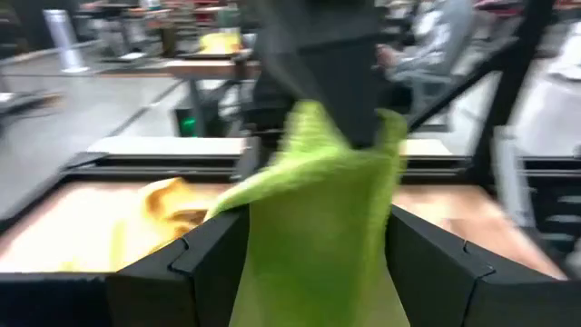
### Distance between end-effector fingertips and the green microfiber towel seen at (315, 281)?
24 mm

